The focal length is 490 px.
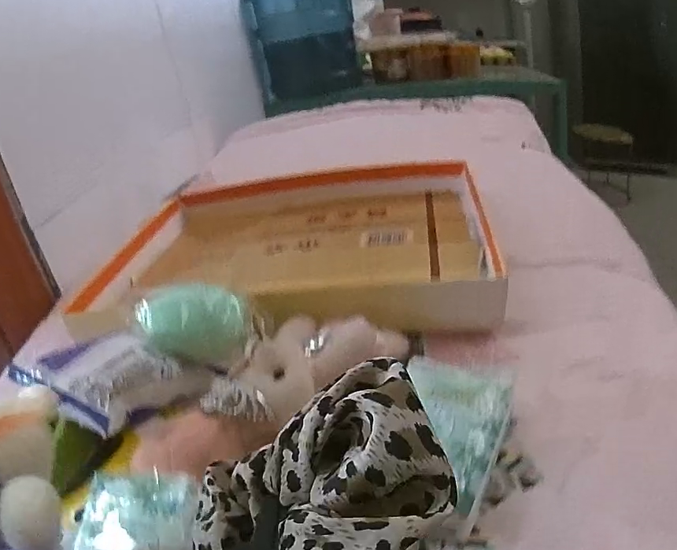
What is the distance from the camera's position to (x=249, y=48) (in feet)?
3.834

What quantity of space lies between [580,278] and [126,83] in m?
0.616

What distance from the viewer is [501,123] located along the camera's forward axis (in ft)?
2.282

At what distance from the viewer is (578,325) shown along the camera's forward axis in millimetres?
261

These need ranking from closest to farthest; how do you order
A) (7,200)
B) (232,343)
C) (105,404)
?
1. (105,404)
2. (232,343)
3. (7,200)

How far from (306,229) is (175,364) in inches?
8.15

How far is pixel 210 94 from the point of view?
0.906 m

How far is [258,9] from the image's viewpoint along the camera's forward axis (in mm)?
1162

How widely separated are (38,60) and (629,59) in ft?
7.352

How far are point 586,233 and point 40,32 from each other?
0.586 m

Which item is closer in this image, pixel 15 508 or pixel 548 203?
pixel 15 508

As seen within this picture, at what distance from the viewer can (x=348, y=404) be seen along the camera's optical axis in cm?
10.2

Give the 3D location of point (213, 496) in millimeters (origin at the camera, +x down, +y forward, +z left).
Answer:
(57, 114, 33)

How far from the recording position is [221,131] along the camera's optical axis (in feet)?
3.098

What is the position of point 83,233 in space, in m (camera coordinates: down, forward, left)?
(-0.060, 0.503, 0.288)

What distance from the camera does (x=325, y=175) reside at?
47.4cm

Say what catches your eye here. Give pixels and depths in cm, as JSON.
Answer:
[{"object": "beige plush", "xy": [297, 358], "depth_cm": 22.7}, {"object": "leopard-print scarf", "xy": [345, 468], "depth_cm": 9.2}]

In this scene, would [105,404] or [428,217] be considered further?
[428,217]
